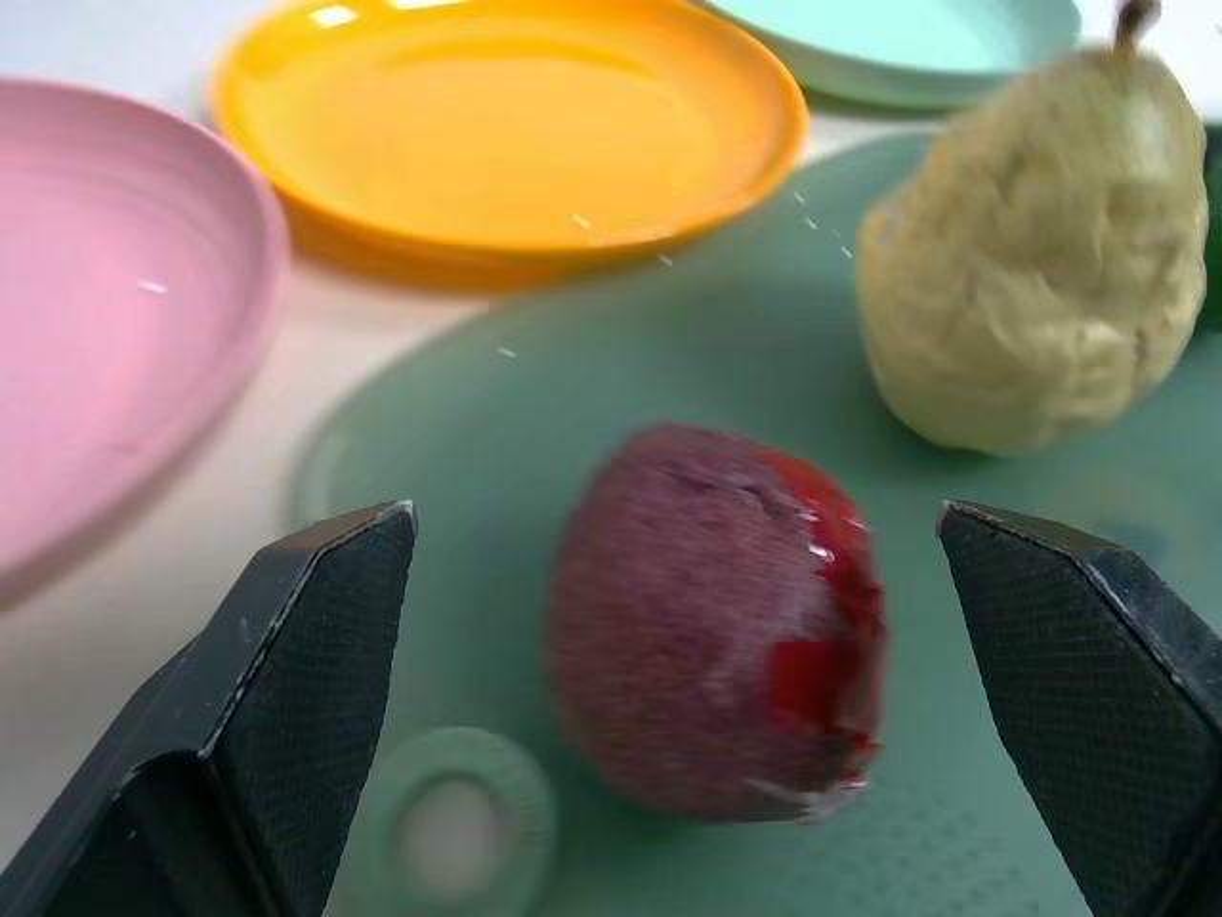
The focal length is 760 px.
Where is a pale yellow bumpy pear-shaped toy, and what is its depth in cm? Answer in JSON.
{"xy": [1033, 268], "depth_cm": 14.1}
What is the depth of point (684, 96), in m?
0.29
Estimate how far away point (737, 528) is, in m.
0.11
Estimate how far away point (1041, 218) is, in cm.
13.8
